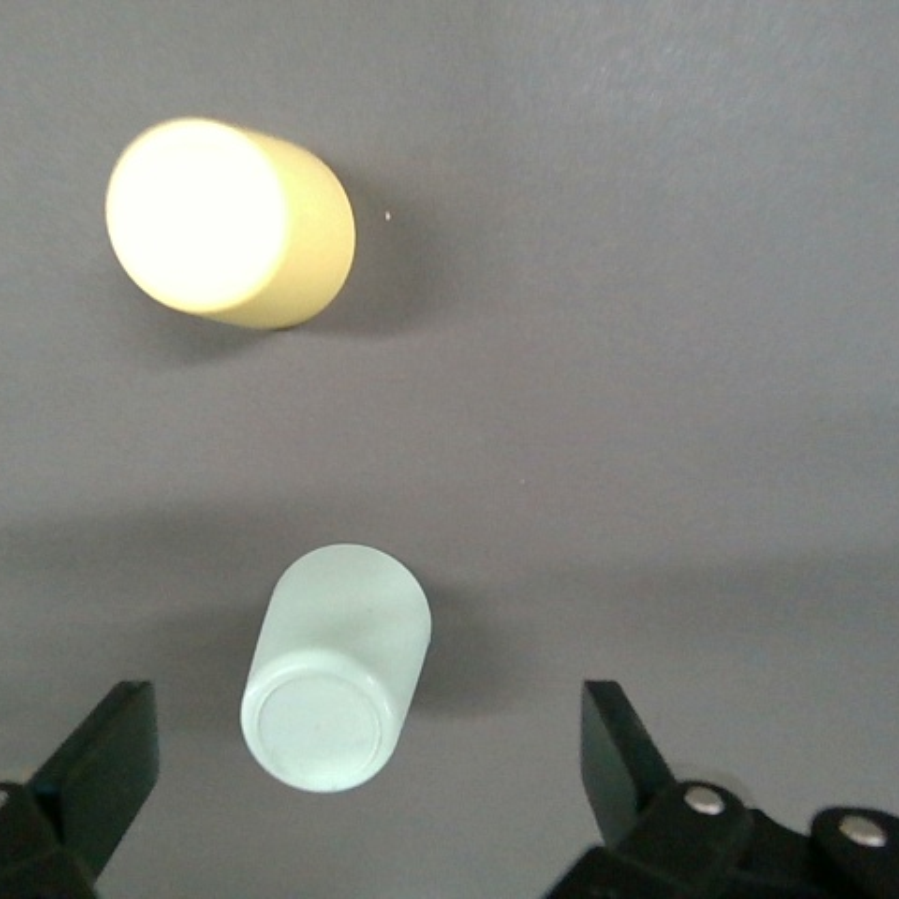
Side to side, the width of the yellow cup is about 5.7 centimeters.
From where the picture was taken, the yellow cup is about 21.5 centimeters away.
